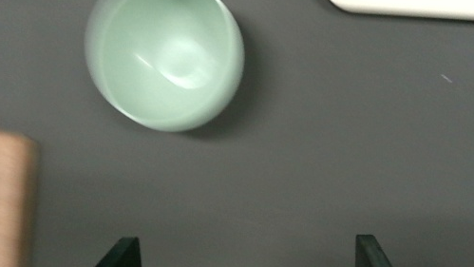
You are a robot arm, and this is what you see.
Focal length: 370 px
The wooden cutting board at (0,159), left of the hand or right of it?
left
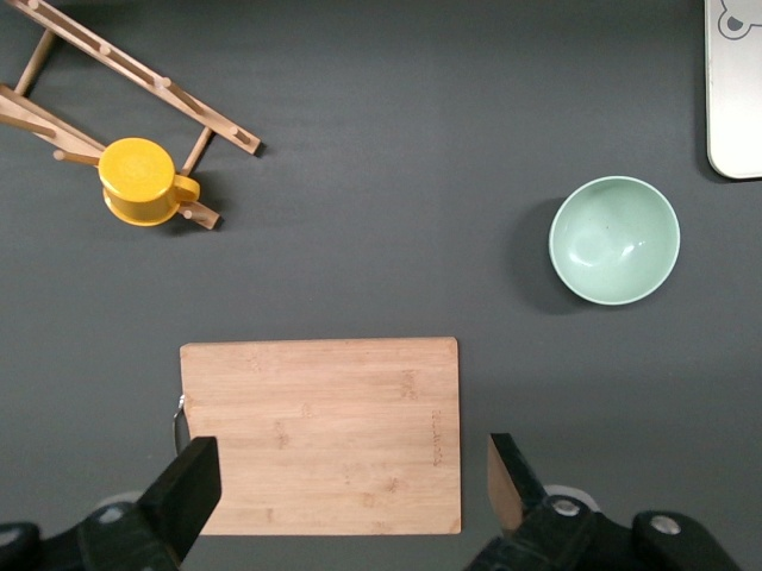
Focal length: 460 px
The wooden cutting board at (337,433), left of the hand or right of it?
left
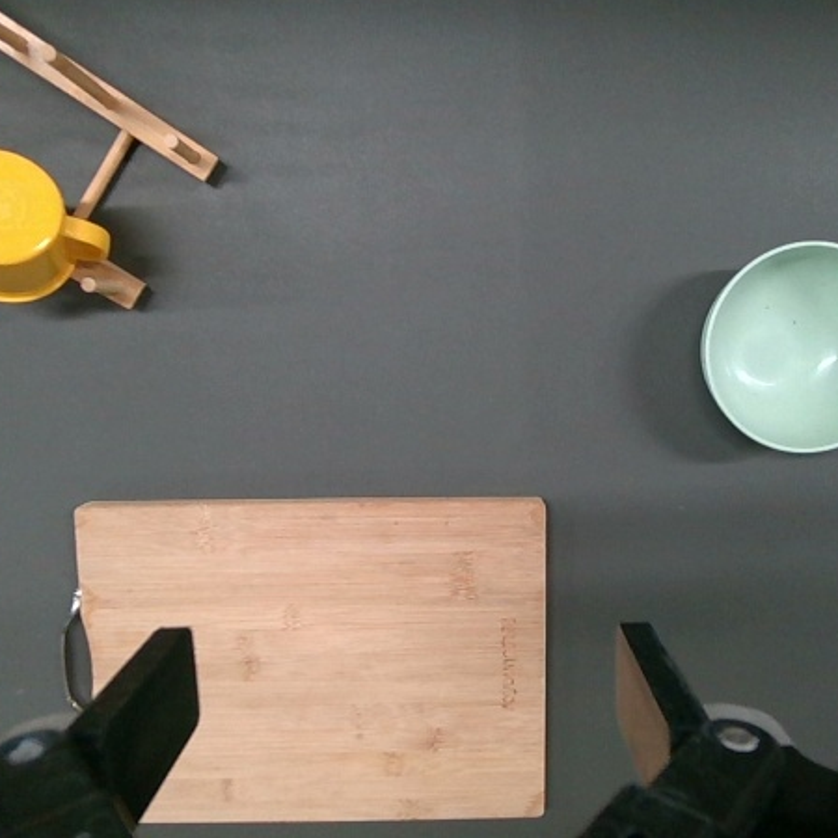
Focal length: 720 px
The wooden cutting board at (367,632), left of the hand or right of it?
left
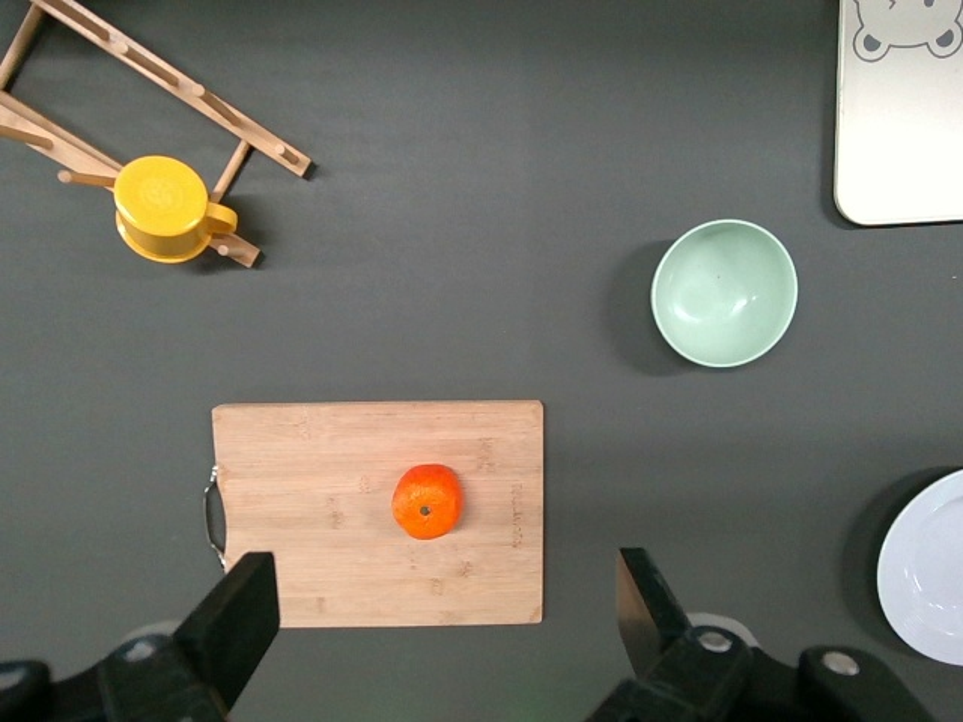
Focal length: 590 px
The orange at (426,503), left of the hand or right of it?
left
